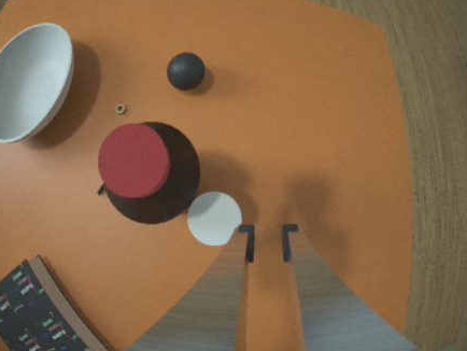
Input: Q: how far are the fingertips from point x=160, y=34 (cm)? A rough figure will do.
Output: ~26 cm
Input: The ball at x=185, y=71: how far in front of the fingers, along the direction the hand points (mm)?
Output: ~148 mm
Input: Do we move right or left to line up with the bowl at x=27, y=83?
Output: Left
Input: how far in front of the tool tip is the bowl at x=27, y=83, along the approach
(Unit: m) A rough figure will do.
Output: ~0.13 m
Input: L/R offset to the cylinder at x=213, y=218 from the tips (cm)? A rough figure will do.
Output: 4 cm to the left
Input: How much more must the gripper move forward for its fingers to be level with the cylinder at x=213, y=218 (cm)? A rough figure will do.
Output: ~6 cm
